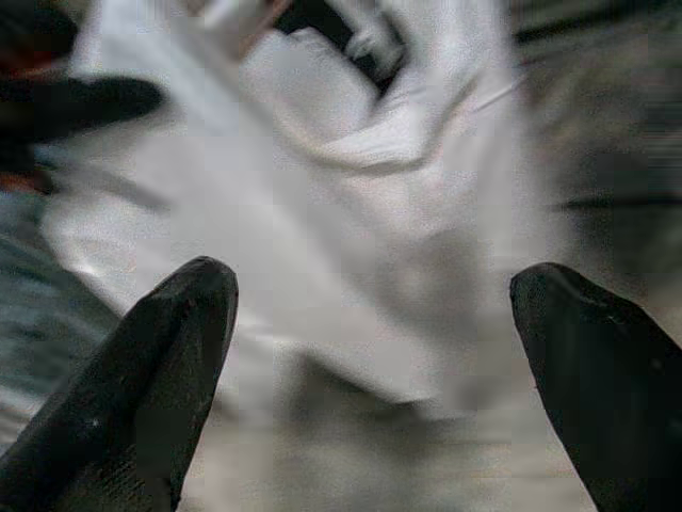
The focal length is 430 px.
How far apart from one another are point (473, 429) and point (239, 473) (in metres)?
0.523

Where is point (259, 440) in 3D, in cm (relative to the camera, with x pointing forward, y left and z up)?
(98.4, 18.5, -43.4)

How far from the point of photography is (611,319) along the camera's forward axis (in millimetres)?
70

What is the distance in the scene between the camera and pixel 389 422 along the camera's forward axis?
0.900 m

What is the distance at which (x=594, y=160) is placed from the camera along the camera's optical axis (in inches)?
41.87

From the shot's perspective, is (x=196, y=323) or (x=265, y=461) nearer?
(x=196, y=323)

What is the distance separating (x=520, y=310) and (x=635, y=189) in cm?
109.3

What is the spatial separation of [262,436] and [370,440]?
10.21 inches

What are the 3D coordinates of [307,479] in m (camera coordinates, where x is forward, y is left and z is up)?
(0.892, 0.068, -0.476)

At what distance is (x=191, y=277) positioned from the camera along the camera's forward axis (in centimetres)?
8.3

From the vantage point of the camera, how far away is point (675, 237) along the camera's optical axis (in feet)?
2.972

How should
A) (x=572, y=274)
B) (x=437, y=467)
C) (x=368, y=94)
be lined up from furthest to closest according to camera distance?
1. (x=437, y=467)
2. (x=368, y=94)
3. (x=572, y=274)

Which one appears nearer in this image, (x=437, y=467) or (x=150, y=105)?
(x=150, y=105)

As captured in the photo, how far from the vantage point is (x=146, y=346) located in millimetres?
63

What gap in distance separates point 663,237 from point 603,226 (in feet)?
0.371

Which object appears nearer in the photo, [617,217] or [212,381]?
[212,381]

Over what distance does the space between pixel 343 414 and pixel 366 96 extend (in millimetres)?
770

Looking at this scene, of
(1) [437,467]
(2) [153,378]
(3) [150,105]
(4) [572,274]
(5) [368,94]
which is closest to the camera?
(2) [153,378]

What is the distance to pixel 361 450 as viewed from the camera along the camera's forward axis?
2.915ft

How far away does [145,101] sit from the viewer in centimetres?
23.6

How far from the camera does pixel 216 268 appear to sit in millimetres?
92

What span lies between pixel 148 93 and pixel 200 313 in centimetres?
20.4

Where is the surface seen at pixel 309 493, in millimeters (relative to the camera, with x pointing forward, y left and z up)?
(876, 62, -496)
